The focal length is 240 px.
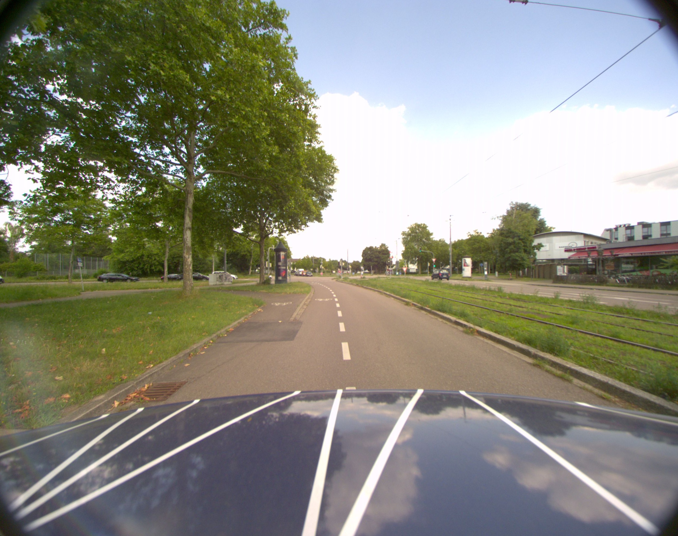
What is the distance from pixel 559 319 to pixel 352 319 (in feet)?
22.1

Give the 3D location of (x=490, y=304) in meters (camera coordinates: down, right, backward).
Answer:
(1.58, 7.08, -11.21)

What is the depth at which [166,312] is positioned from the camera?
7928 mm

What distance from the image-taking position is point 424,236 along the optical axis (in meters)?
78.5

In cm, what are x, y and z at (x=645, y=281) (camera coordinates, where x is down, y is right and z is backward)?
(82, 2389, -1861)

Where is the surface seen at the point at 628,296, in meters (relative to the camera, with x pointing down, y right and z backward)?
(1.61, 17.76, -14.66)

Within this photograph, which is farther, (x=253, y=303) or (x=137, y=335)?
(x=253, y=303)

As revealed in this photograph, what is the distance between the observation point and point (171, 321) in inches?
274

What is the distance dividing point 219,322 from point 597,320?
11719 millimetres

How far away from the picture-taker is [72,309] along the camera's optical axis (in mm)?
9439

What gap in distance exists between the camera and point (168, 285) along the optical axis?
27.4 m

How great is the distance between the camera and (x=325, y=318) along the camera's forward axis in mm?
8317

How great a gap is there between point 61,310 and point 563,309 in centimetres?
1964

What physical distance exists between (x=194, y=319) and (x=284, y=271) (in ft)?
72.1

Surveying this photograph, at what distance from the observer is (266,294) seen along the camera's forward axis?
621 inches

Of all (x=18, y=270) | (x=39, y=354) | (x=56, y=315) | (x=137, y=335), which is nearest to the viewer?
(x=39, y=354)

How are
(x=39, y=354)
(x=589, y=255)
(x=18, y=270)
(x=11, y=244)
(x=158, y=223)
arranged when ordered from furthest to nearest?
1. (x=11, y=244)
2. (x=18, y=270)
3. (x=589, y=255)
4. (x=158, y=223)
5. (x=39, y=354)

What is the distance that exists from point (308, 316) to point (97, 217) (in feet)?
121

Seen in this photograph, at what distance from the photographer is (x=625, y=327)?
21.5ft

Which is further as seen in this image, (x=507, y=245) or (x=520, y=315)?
(x=507, y=245)

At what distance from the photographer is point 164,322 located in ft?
22.4

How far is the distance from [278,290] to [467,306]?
39.4 feet

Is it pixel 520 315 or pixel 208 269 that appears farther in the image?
pixel 208 269
